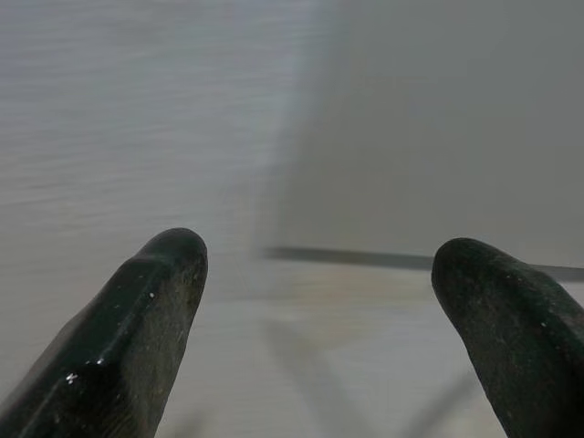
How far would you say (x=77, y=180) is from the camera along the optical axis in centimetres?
11.7

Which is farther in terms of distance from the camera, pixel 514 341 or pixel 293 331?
pixel 293 331

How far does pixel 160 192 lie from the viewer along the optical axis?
4.81 inches

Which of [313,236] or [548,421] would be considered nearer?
[548,421]

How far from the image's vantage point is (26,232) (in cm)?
12.0

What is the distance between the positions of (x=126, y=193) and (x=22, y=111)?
36mm

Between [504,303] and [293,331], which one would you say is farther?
[293,331]

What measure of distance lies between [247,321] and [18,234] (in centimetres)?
8.3

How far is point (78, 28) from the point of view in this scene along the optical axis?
10.1cm

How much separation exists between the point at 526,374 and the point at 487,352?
0.012m

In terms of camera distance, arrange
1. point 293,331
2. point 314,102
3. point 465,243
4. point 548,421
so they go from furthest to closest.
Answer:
point 293,331, point 314,102, point 465,243, point 548,421

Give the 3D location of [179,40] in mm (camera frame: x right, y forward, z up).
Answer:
(-33, 107, 52)

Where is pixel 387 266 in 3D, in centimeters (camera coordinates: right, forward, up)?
(3.5, 14.0, -1.8)

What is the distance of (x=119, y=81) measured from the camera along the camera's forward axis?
10.8 cm

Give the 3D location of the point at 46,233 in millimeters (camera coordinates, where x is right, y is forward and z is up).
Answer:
(-81, 121, -5)

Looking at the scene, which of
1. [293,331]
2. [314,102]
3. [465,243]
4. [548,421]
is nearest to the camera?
[548,421]

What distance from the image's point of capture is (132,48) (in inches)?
4.14

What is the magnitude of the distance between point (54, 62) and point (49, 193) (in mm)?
40

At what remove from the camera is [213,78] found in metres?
0.112

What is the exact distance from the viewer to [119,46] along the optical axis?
0.104m

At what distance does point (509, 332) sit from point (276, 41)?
0.096 m

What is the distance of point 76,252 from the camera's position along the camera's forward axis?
125 millimetres
